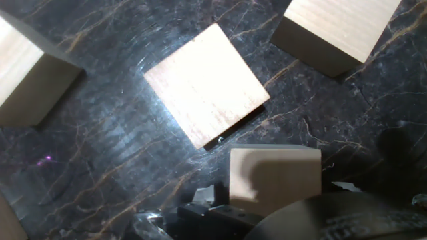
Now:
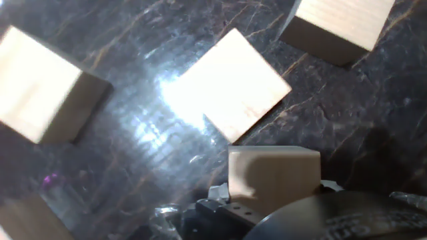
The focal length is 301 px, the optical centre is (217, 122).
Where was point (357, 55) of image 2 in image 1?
[350, 66]
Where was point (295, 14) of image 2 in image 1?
[283, 14]
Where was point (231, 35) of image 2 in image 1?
[211, 30]
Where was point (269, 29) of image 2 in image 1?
[261, 30]
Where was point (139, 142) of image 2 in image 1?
[106, 135]
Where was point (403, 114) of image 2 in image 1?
[396, 137]
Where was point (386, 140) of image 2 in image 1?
[374, 163]
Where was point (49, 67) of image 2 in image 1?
[9, 43]
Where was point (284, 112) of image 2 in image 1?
[266, 121]
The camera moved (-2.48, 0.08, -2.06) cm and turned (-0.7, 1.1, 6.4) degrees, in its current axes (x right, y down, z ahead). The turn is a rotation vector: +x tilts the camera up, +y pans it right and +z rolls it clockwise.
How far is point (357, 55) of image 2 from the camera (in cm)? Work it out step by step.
Same point in image 1: (350, 66)
Lens distortion: small
With the camera's turn undone = (350, 66) rotated by (0.7, -1.1, -6.4) degrees = (336, 49)
Disparity in x = 336 - 357 = -21 px
Pixels from centre = 336 - 217 = 119 px
Depth = (focal length · move right - pixels from centre · move ahead) / disparity = (301 · (-2.48) - 119 · (-2.06)) / (-21) = (-746.48 - (-245.14)) / (-21) = -501.34 / (-21) = 23.9 cm
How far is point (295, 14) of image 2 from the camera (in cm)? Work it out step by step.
Same point in image 1: (283, 14)
Lens distortion: small
With the camera's turn undone = (283, 14) rotated by (0.7, -1.1, -6.4) degrees = (265, 4)
Disparity in x = 265 - 295 = -30 px
Pixels from centre = 265 - 217 = 48 px
Depth = (focal length · move right - pixels from centre · move ahead) / disparity = (301 · (-2.48) - 48 · (-2.06)) / (-30) = (-746.48 - (-98.88)) / (-30) = -647.6 / (-30) = 21.6 cm
